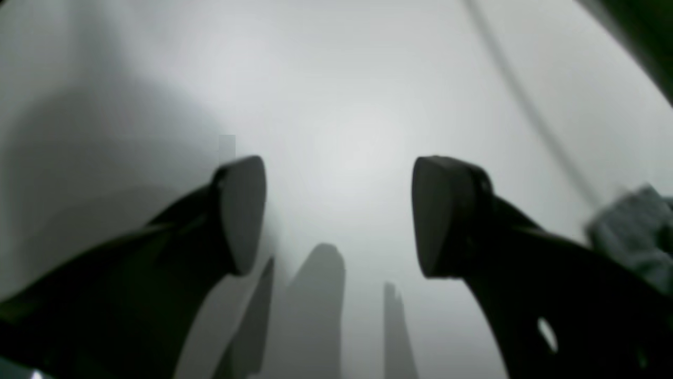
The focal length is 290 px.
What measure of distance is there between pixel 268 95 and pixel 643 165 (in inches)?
13.99

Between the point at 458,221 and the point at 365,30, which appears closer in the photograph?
the point at 458,221

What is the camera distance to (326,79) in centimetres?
19.7

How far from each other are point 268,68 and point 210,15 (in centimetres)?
5.1

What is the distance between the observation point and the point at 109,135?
14.8cm

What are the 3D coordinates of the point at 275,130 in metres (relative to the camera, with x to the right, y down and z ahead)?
(-0.041, -0.038, 0.176)

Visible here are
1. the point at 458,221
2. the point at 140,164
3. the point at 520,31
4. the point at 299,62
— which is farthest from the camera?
the point at 520,31

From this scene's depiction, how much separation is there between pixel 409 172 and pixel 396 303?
0.277 feet

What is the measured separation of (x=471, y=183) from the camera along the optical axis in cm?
7.3

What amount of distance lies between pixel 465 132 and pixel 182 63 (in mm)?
199

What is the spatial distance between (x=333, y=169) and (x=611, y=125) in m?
0.291

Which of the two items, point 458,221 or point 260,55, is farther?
point 260,55

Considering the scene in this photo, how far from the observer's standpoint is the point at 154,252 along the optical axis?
2.40 inches

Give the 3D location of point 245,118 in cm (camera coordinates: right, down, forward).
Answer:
(-5.8, -4.4, 17.2)

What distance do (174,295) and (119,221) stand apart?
0.327 feet

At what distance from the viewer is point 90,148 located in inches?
5.64

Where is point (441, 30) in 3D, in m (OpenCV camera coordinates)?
(0.085, -0.139, 0.245)

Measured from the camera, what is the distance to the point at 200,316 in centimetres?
13.6

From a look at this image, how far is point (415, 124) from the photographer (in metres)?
0.207

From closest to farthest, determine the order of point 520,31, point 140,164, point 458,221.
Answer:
point 458,221 < point 140,164 < point 520,31

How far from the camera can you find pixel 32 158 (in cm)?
13.5

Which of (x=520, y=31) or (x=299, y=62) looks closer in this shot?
(x=299, y=62)

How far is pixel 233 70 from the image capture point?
17.9 cm
